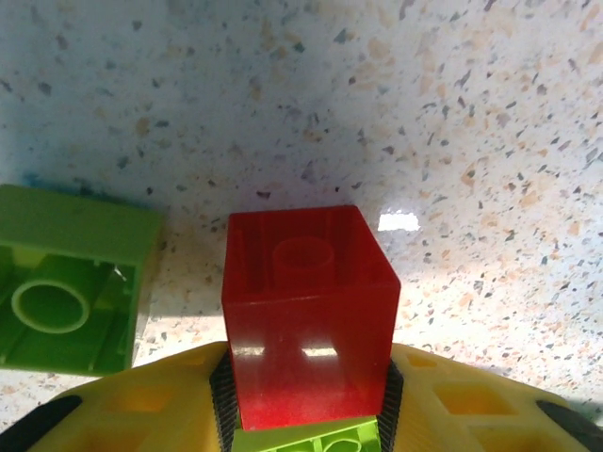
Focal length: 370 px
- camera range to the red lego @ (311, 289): 67 millimetres
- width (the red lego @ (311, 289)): 32 millimetres
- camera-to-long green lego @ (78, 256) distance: 67 millimetres
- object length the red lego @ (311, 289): 49 millimetres
